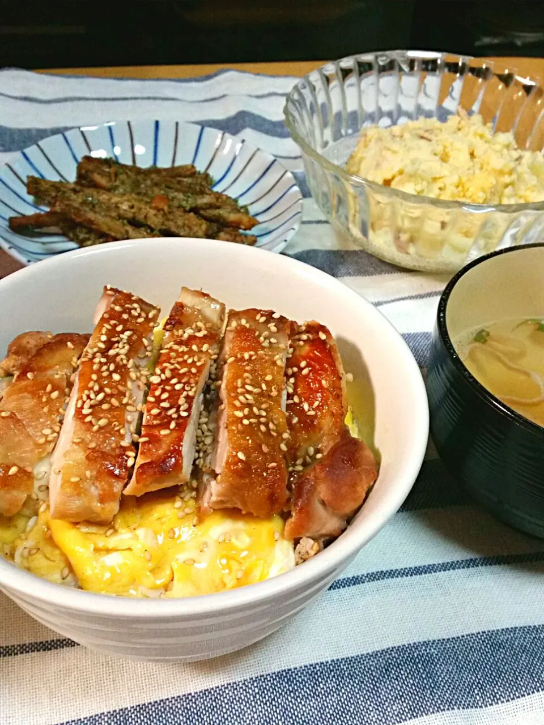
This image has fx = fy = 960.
1. Less than 20 cm between the lens and point <169, 533>? Return a boolean.
False
2. Work out how far point <498, 463> is from the grilled chicken slice located at <103, 411>.
The distance is about 13.7 cm.
3. How far off is the grilled chicken slice located at <103, 411> from whoever took this picture?
Around 32.1 cm.
